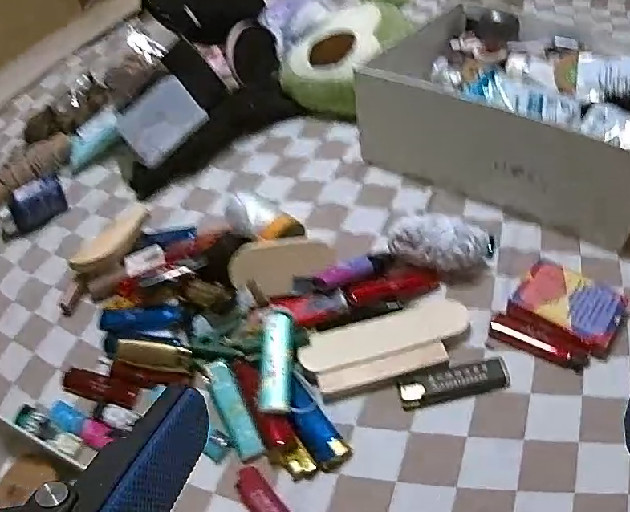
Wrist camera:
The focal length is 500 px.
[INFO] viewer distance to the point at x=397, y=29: 572 millimeters.
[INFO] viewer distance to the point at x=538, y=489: 269 millimeters.
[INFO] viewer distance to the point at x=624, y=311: 349 millimeters.
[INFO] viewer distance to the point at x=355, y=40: 566 millimeters.
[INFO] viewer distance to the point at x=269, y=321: 365 millimeters.
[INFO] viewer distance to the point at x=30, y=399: 382 millimeters.
